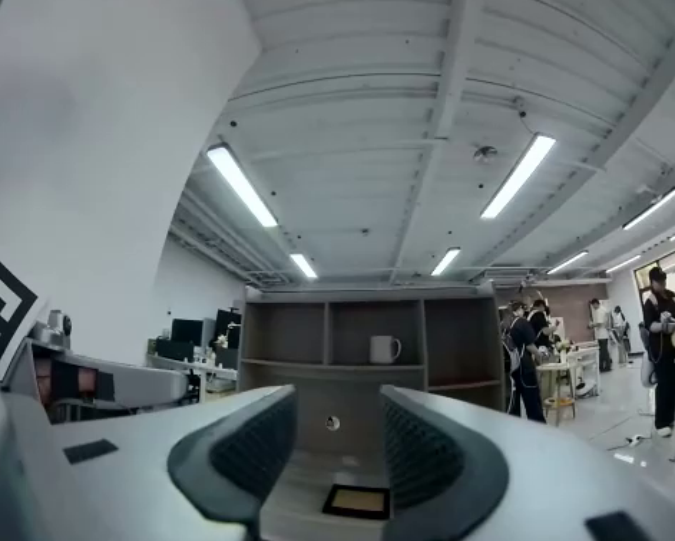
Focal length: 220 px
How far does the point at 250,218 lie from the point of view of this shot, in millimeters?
3193
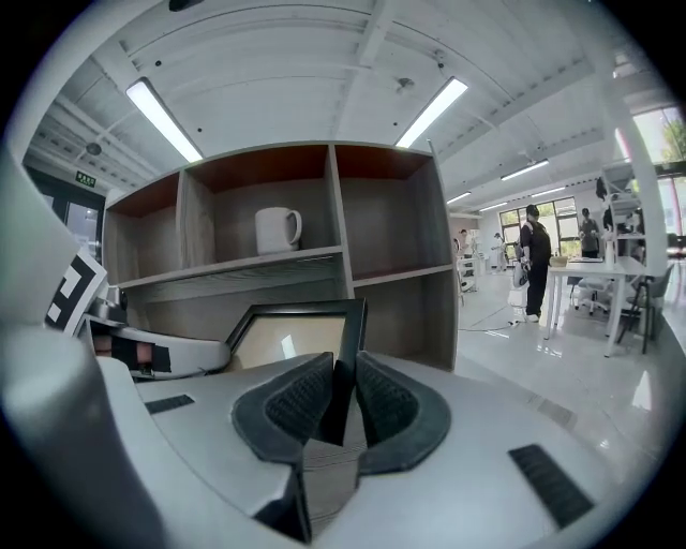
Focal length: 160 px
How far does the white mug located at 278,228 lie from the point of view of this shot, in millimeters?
287
